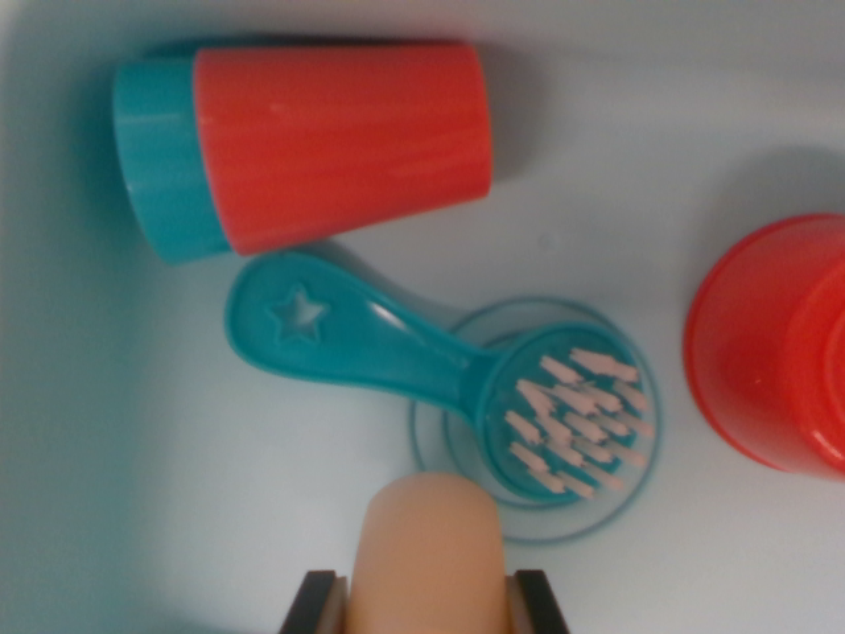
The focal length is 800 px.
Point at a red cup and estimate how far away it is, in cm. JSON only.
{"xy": [763, 337], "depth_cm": 15.5}
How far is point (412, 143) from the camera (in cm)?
15.8
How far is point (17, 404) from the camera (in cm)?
14.4
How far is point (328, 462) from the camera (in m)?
0.19
